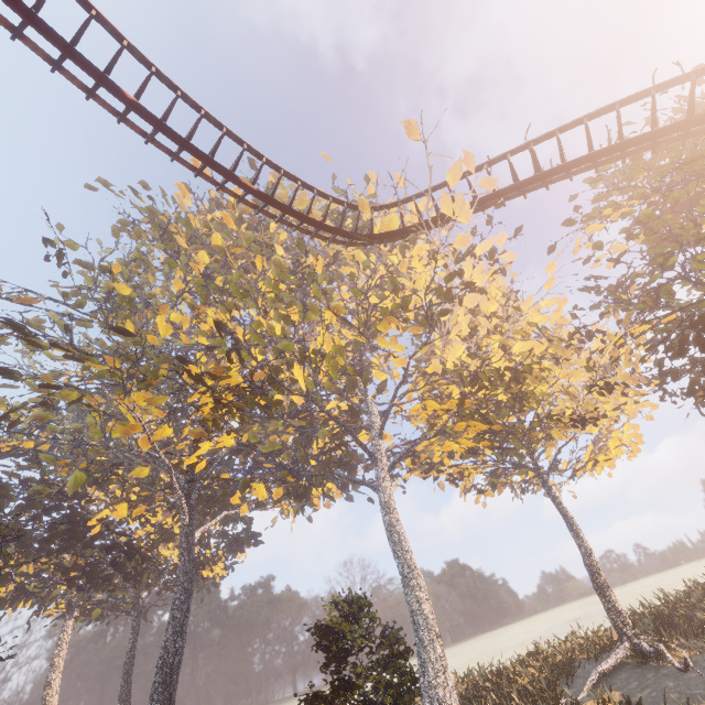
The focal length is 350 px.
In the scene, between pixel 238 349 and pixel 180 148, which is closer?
pixel 180 148

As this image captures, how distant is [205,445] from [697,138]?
1022 inches

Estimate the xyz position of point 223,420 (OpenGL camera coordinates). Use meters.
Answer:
(-6.12, -3.20, -16.66)

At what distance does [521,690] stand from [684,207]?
82.9 ft

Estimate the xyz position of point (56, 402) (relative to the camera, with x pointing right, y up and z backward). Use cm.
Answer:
(-1778, -301, -2119)

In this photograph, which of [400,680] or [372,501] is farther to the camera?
[372,501]

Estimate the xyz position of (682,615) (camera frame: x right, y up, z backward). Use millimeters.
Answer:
(16145, -12857, -17250)

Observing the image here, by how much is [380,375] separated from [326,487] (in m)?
14.8

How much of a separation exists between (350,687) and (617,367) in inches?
709

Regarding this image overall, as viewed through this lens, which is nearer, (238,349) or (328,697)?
(328,697)

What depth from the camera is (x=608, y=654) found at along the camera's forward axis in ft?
57.2

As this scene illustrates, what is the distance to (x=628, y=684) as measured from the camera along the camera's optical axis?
14.3 metres

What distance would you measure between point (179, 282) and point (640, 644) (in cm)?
2610

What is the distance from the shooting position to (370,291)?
84.7 ft

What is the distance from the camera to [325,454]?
29.2 m

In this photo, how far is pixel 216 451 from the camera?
60.4 feet

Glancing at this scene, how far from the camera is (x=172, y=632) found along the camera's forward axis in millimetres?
17969

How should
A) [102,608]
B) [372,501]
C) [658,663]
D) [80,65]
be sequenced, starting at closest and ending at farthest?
[80,65] → [658,663] → [372,501] → [102,608]

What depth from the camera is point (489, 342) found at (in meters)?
19.4

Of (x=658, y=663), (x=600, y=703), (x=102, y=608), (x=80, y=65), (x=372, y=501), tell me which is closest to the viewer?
(x=80, y=65)

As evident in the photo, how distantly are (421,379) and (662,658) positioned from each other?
18366 millimetres

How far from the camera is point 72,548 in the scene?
2767cm

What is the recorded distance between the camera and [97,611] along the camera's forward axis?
28078mm
